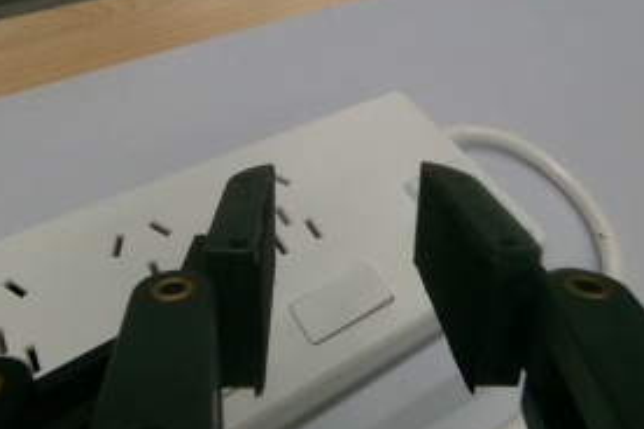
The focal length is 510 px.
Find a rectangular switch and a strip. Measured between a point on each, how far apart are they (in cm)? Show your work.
Rectangular switch: at (341, 304), depth ≈ 14.9 cm
Strip: at (57, 283), depth ≈ 14.8 cm
Gap across the image ≈ 8.4 cm
Depth gap = 14.9 - 14.8 = 0.1 cm
Total distance = sqrt(gap across the image^2 + depth gap^2) = sqrt(8.4^2 + 0.1^2) = 8.4 cm
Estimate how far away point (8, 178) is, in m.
0.203
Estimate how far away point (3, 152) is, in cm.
21.1
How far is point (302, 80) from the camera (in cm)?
25.2
